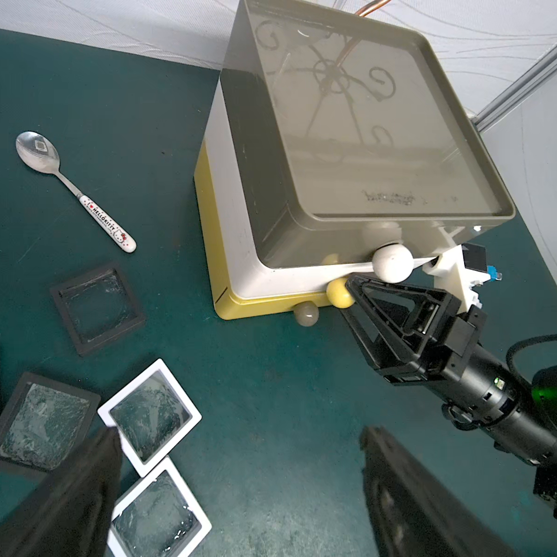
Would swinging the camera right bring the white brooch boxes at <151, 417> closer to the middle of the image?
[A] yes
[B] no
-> [B] no
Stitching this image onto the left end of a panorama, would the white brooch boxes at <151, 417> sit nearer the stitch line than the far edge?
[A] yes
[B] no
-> [B] no
